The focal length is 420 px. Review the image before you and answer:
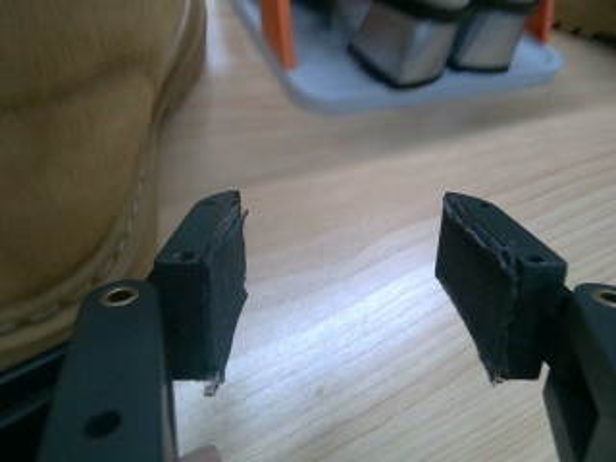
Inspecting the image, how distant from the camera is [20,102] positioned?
0.263 feet

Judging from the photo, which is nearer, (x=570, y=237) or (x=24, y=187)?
(x=24, y=187)

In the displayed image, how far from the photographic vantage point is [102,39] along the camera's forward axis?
9.1 centimetres

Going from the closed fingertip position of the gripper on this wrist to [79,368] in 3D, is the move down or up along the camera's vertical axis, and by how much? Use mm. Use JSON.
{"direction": "down", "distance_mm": 24}

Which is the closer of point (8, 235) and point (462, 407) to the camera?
point (8, 235)

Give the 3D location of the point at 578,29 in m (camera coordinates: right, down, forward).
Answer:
(0.259, -0.192, 0.391)

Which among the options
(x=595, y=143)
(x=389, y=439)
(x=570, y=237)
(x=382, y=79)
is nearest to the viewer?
(x=389, y=439)

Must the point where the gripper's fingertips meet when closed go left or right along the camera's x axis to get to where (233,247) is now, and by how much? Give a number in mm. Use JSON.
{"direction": "left", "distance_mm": 23}

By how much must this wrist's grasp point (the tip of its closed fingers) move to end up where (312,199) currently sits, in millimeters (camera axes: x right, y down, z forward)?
(-4, -11, 103)

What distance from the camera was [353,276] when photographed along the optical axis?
0.189 meters

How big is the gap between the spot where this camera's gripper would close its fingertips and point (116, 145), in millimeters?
59

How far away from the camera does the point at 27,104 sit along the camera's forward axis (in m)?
0.082

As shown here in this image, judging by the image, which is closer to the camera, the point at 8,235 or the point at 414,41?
the point at 8,235

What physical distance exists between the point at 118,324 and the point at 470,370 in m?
0.151

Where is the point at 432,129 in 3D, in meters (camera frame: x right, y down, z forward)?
(0.079, -0.064, 0.263)

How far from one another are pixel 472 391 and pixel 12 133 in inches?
6.82

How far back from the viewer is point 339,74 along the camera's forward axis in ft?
0.865

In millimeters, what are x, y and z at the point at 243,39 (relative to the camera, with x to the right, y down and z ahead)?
(-43, -128, 279)

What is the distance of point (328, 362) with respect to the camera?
6.44 inches

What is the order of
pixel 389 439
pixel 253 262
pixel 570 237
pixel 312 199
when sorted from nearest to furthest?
1. pixel 389 439
2. pixel 253 262
3. pixel 312 199
4. pixel 570 237

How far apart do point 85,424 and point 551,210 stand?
0.257m

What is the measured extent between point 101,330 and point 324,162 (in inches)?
6.88

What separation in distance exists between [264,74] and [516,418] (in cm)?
22.8

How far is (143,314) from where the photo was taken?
7.0 cm

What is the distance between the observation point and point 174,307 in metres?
0.079

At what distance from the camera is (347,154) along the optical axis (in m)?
0.234

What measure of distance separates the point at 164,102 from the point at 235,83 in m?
0.066
